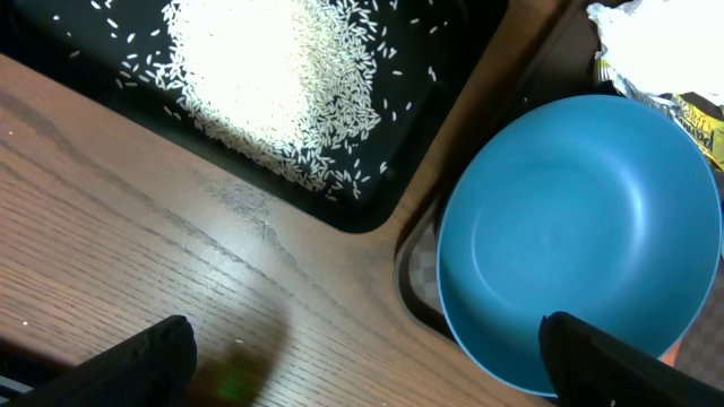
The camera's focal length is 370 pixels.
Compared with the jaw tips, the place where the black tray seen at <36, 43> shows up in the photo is higher.
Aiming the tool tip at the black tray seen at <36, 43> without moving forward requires 19.9 centimetres to the left and 6.3 centimetres up.
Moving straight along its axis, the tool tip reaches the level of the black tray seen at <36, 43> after 17.1 centimetres.
